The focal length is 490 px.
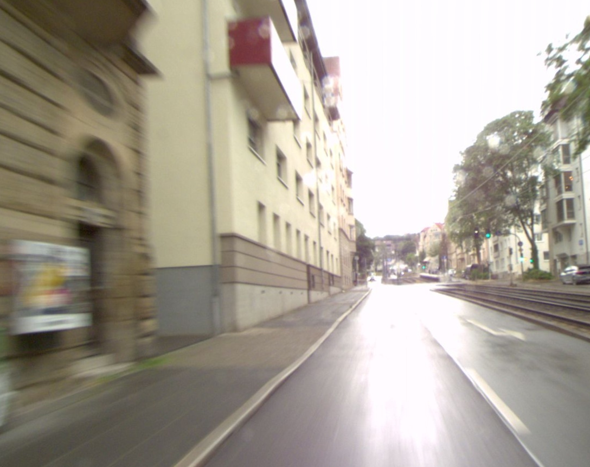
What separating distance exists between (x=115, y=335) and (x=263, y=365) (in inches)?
98.6

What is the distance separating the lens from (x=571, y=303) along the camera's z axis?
18.8 metres

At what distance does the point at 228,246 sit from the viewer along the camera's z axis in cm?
1390

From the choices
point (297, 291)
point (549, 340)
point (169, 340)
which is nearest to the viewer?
point (549, 340)

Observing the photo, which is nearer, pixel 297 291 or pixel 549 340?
pixel 549 340

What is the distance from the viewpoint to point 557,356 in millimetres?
8544

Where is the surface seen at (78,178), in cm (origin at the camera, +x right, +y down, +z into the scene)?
(-323, -81, 865)

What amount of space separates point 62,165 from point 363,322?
1114 centimetres

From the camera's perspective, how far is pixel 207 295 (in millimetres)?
13953

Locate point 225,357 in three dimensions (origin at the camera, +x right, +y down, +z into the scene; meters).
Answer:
(-1.30, 2.53, 10.29)

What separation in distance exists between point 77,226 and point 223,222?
240 inches

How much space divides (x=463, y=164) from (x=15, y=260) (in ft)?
154

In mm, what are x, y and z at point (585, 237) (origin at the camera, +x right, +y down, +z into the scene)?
(27526, 272, 42361)

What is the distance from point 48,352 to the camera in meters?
6.28

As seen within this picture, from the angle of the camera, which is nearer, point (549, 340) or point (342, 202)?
point (549, 340)

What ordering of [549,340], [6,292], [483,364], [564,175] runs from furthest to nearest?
1. [564,175]
2. [549,340]
3. [483,364]
4. [6,292]

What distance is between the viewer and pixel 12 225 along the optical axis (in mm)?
6527

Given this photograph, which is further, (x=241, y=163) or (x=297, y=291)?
(x=297, y=291)

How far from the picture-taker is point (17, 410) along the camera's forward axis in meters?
6.15

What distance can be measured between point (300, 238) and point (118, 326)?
15.8 meters

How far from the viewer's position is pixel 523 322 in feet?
44.4

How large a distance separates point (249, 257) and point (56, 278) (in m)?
8.66

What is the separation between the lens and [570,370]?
23.9 feet
